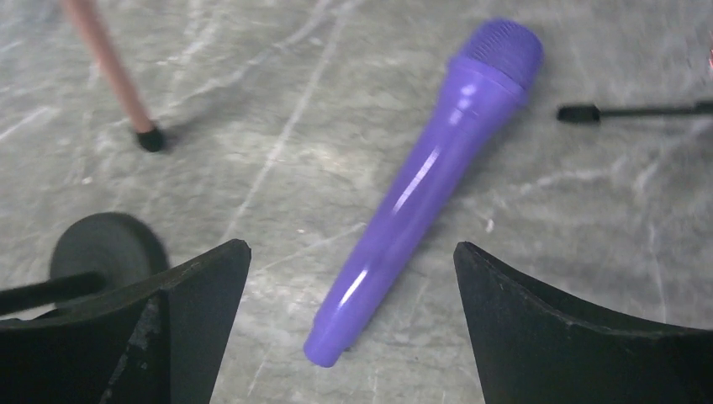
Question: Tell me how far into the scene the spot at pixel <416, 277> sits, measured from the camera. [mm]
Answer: 245 mm

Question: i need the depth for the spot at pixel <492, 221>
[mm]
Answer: 233 mm

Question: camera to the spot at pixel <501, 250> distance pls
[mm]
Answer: 232 mm

